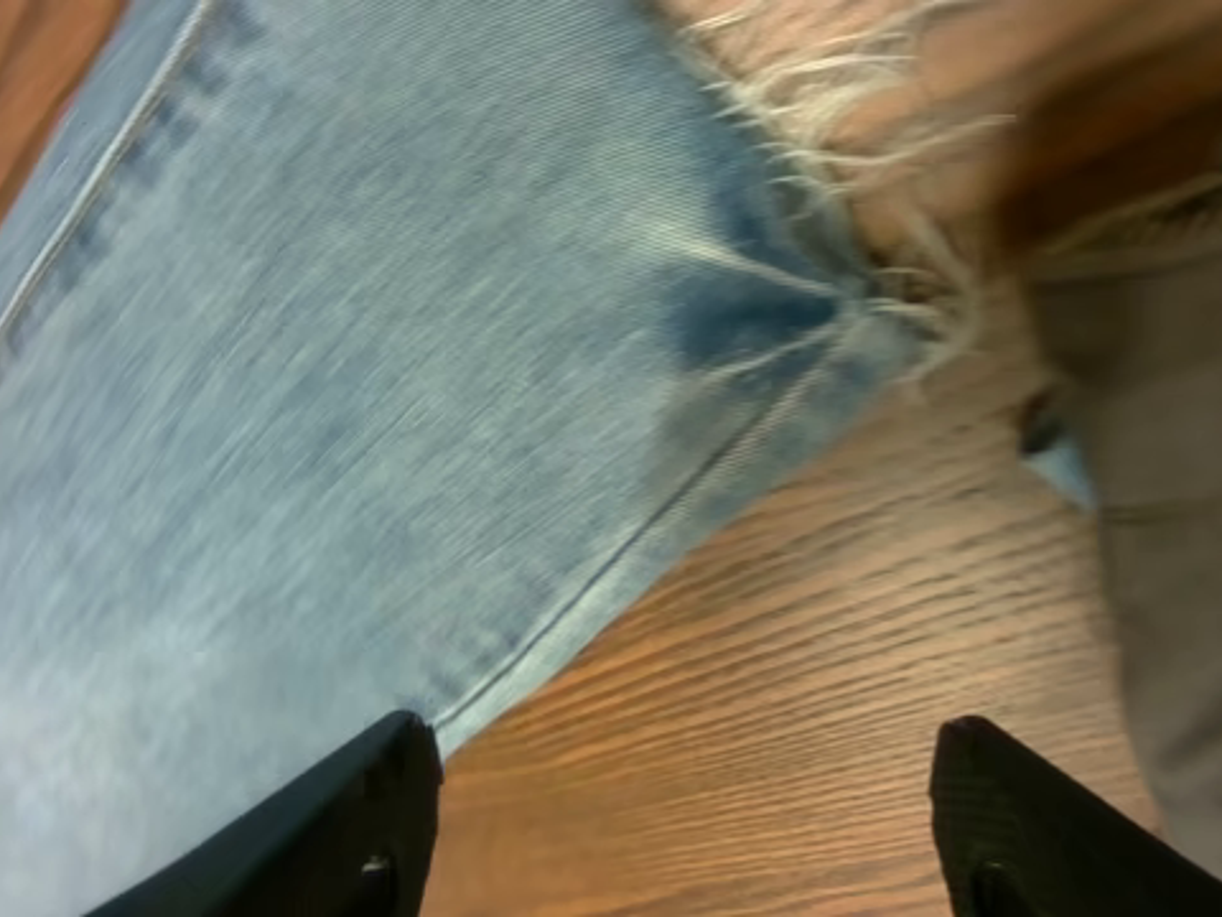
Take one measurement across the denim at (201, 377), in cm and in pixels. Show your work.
Physical span ≈ 15.6 cm
Endpoints: (34, 178), (489, 720)
Span in the image = √((489 - 34)² + (720 - 178)²) = 708 px
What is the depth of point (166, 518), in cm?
20.9
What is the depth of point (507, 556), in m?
0.182
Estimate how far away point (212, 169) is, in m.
0.156
